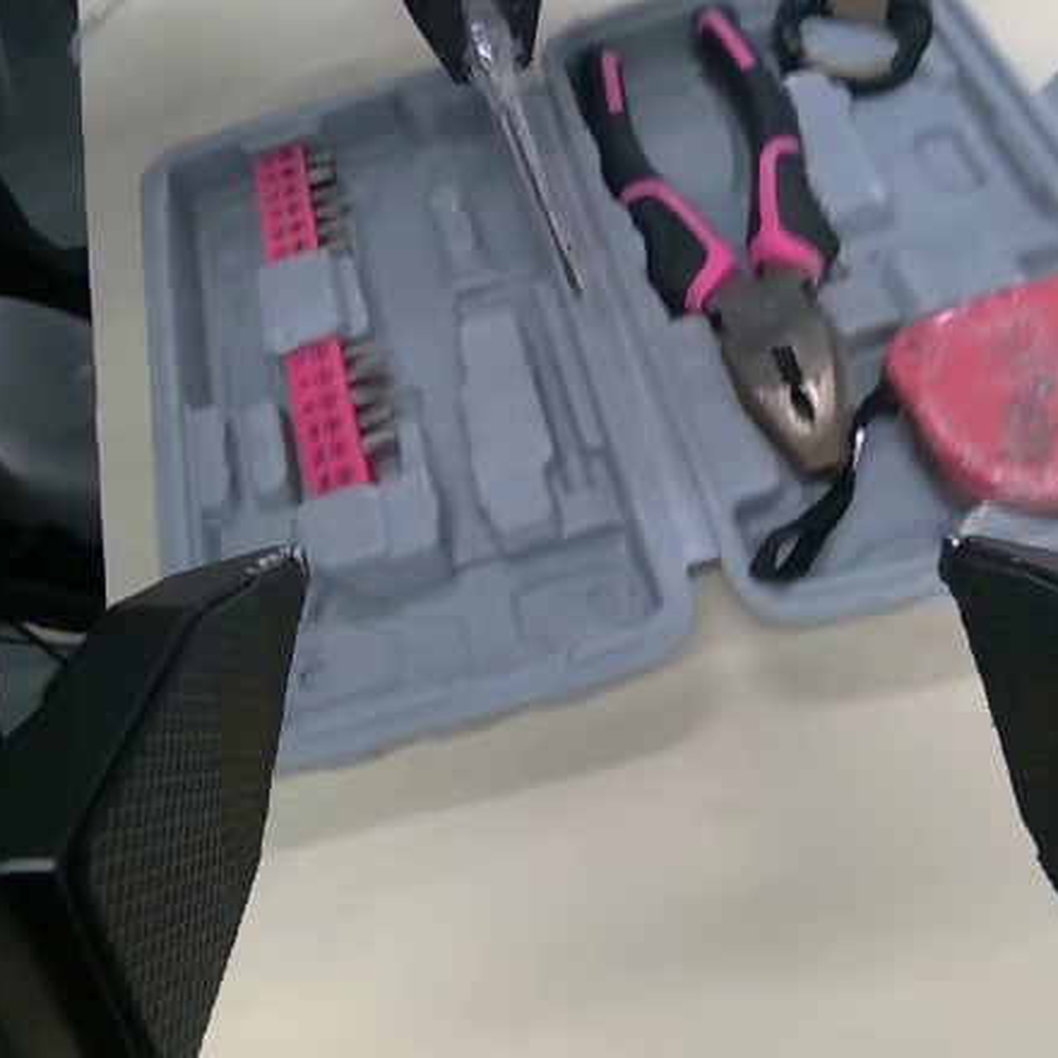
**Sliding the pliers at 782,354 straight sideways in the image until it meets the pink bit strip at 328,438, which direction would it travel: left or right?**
left

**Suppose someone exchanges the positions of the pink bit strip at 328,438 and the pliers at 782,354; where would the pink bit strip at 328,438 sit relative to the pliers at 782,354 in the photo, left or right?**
right

